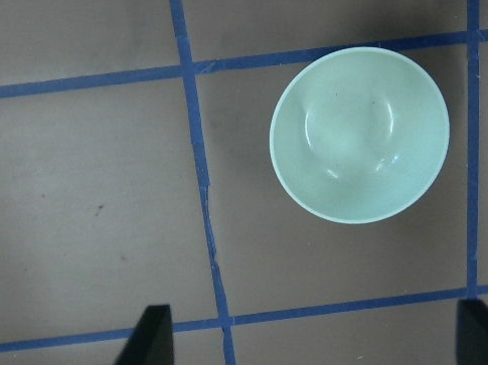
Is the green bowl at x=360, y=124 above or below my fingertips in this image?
In the image, the green bowl at x=360, y=124 is above the fingertips.

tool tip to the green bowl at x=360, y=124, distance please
I estimate 25.4 cm.

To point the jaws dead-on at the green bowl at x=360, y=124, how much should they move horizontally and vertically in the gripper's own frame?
Move 5.8 cm to the right and 4.8 cm up.

